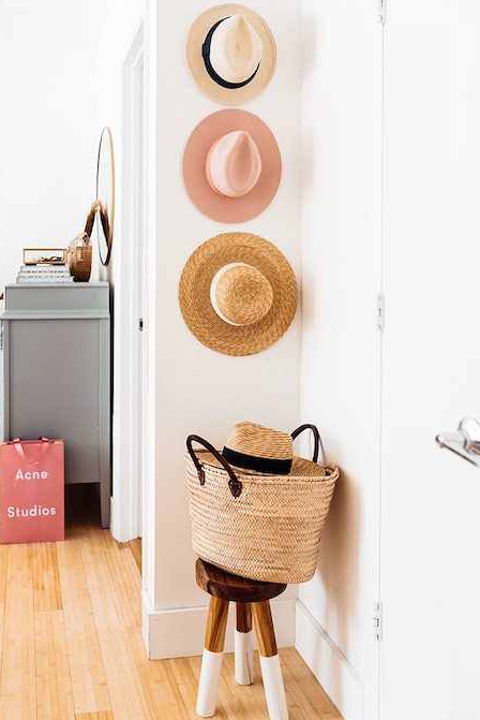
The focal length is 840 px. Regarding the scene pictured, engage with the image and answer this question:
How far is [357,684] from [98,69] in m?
3.80

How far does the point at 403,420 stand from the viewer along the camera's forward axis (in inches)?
73.9

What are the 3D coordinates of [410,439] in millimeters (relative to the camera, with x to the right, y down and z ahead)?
(376, 174, 1839)

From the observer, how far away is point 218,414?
2622 mm

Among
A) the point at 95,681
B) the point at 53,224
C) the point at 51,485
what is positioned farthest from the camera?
the point at 53,224

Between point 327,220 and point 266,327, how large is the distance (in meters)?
0.40

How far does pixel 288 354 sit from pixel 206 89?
860mm

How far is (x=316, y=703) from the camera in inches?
91.5

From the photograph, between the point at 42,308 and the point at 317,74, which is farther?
the point at 42,308

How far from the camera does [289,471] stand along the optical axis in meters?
2.29

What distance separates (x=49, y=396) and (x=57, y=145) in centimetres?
179

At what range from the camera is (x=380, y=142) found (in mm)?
1984

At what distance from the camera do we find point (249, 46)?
247 cm

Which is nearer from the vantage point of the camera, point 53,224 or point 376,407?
point 376,407

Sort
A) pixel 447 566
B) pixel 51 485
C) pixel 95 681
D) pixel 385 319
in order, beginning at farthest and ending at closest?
pixel 51 485, pixel 95 681, pixel 385 319, pixel 447 566

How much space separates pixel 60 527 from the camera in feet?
12.4

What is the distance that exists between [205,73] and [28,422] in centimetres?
199

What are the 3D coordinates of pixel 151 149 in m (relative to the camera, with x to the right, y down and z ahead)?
(-0.27, -0.65, 2.58)

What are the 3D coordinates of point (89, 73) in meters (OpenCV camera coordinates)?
(-0.89, -1.70, 4.95)

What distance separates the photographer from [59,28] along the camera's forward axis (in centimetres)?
461

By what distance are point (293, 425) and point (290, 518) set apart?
54 centimetres

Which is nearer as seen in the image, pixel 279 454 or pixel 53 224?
pixel 279 454

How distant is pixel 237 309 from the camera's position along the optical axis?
2.48 m
